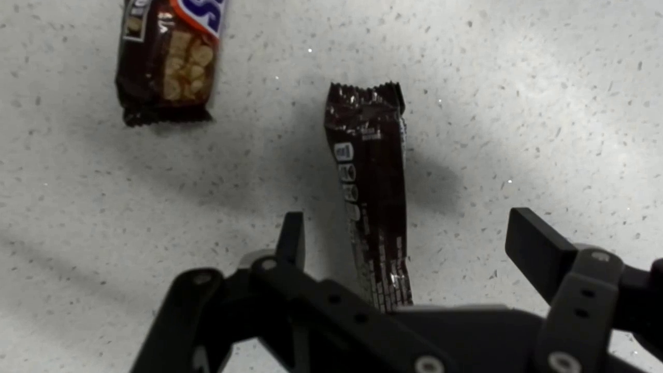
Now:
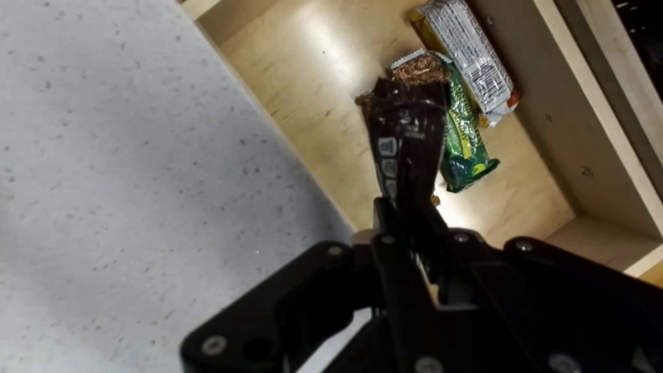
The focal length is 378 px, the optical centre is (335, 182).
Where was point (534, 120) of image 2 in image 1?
out of view
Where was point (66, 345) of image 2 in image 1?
[360, 53]
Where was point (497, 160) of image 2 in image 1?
out of view
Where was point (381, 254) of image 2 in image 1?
on the gripper
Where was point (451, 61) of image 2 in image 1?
out of view
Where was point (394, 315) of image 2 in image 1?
on the gripper
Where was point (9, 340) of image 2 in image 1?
[292, 60]
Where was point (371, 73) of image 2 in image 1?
out of view
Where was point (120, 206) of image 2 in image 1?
out of view
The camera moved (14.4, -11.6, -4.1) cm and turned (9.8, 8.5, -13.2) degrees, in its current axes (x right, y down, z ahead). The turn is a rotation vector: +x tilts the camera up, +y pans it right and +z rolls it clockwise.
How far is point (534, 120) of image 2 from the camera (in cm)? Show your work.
Match in image 1: out of view, so can't triangulate
Depth ≈ 36.1 cm
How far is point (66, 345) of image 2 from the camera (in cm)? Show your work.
Match in image 1: (360, 53)
Lens distortion: small
Without the rotation = (360, 53) rotated by (-9.8, -8.5, 13.2) degrees = (325, 124)
Parallax in x = 325 − 66 = 259 px
Pixels from centre = 325 − 335 = -10 px
Depth = (focal length × move right − pixels from centre × move ahead) / parallax = (378 × 14.4 − (-10) × (-4.1)) / 259 = (5443.2 − 41) / 259 = 5402.2 / 259 = 20.9 cm
